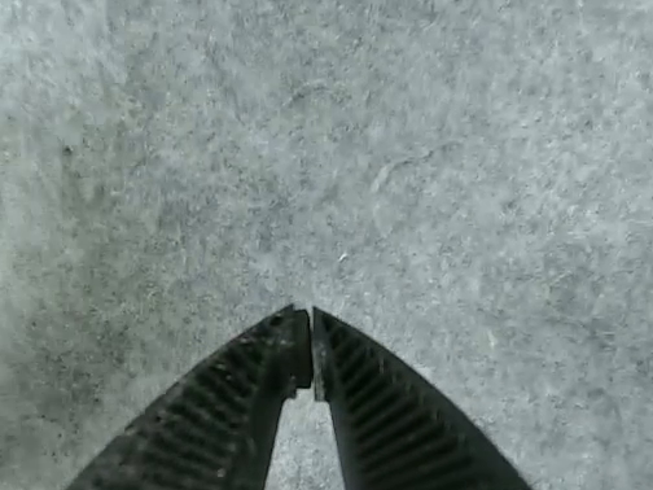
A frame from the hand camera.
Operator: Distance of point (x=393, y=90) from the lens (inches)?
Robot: 9.0 in
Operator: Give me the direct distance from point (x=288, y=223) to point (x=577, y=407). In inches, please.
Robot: 5.5 in
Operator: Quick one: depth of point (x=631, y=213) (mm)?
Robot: 235 mm
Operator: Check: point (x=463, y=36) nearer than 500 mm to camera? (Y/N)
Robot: Y
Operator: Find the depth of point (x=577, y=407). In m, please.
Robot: 0.240 m
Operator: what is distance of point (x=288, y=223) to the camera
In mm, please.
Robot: 231 mm
